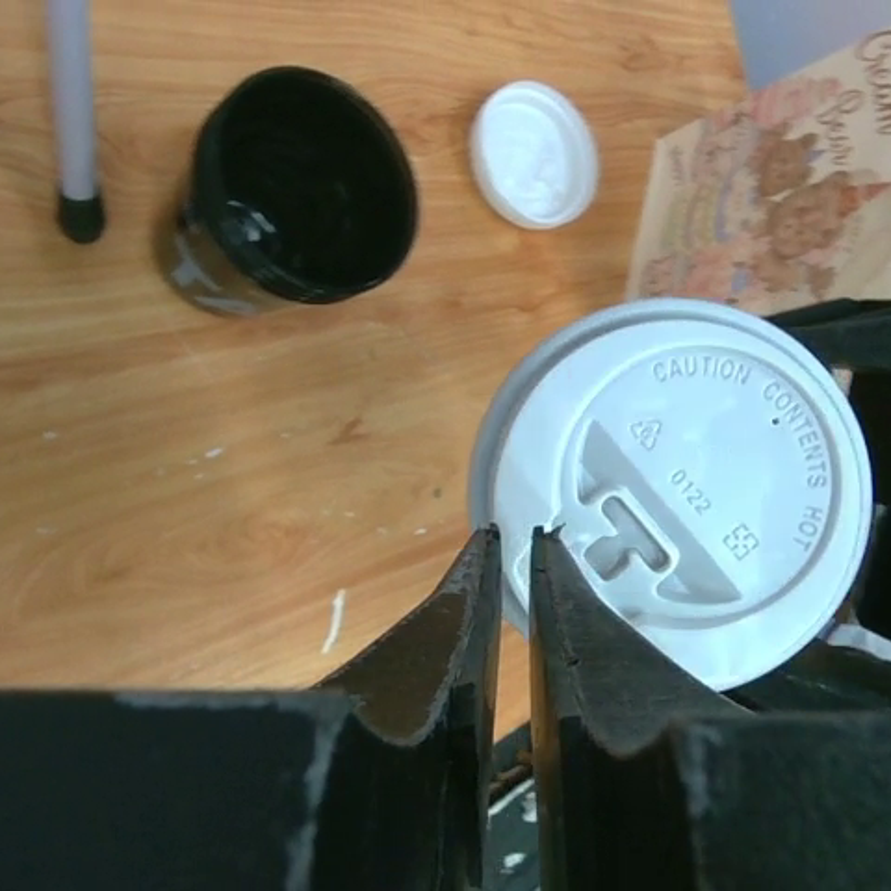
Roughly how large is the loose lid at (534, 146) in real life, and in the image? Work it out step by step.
Physical size ≈ 9.7 cm
Opposite edges: (534, 82), (534, 229)
Size in pixels = 229 - 82 = 147 px
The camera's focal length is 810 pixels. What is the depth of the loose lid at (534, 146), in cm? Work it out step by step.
Depth = focal length · physical size / size in pixels = 810 · 9.7 / 147 = 53.4 cm
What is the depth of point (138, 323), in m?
0.37
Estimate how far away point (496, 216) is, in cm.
52.1
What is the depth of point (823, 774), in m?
0.03
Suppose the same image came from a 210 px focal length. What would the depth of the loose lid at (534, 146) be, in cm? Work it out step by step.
Depth = focal length · physical size / size in pixels = 210 · 9.7 / 147 = 13.9 cm
